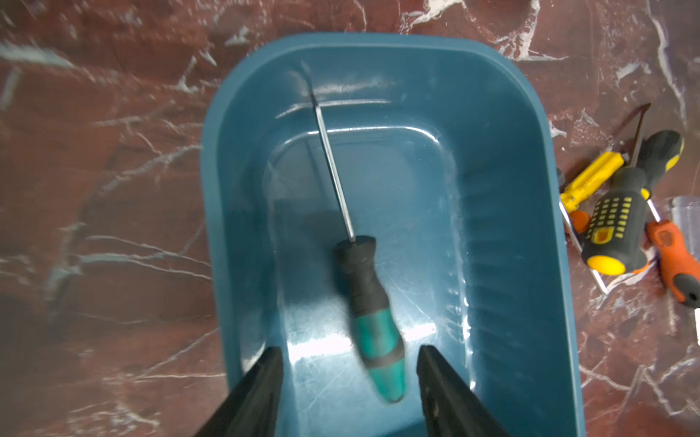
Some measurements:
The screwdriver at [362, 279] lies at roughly 14.1 cm from the camera.
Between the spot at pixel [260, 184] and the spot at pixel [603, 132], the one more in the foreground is the spot at pixel [260, 184].
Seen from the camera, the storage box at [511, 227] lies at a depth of 14.9 cm.
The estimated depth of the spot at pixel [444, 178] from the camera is 18.0 cm.
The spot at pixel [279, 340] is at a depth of 14.7 cm.
